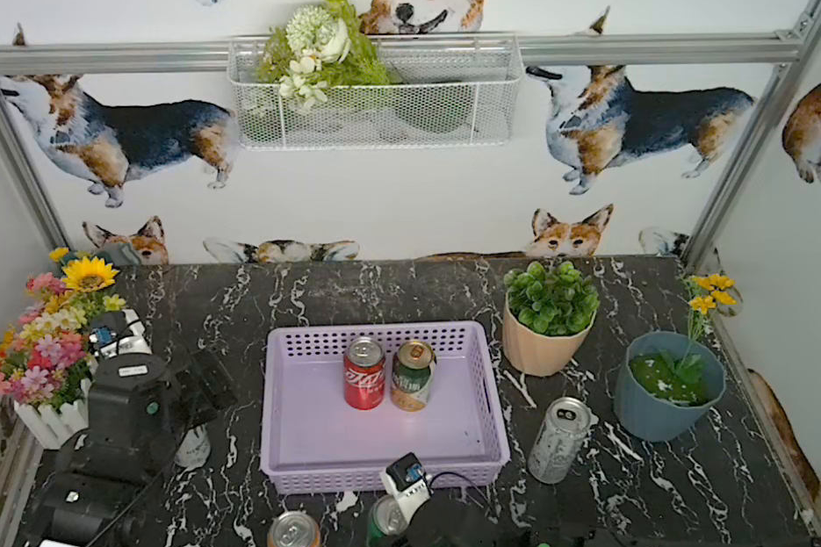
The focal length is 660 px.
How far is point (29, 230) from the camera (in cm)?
114.4
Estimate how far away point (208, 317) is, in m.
1.17
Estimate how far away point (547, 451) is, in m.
0.89
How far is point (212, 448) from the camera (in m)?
0.99
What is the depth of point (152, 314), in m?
1.17
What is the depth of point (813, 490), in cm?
98.3
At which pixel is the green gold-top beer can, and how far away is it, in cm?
(413, 364), 95.6 cm
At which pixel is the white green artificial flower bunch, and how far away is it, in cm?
(299, 76), 81.2 cm
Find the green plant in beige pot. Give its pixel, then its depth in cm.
(551, 309), 98.4 cm
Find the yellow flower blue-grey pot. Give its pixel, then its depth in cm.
(665, 378), 98.1 cm
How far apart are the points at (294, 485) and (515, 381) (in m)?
0.40
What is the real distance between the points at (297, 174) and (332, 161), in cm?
6.4
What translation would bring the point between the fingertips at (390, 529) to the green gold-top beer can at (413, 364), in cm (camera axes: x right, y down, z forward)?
4.1, -19.3, 14.8
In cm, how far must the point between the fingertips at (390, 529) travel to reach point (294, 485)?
17.1
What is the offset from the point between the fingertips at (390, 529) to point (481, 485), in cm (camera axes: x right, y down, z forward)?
13.7, -2.2, 13.1
